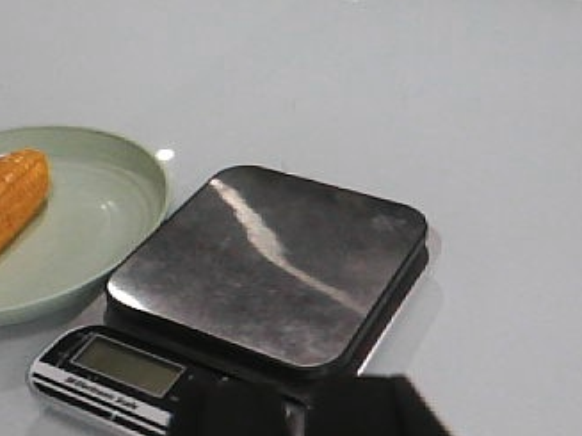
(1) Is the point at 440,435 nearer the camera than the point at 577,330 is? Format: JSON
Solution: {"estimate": true}
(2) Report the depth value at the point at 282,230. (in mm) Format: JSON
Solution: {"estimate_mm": 484}
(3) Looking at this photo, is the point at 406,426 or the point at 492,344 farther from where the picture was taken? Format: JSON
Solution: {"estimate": "point at 492,344"}
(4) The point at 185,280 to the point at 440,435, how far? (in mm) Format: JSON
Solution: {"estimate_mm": 361}
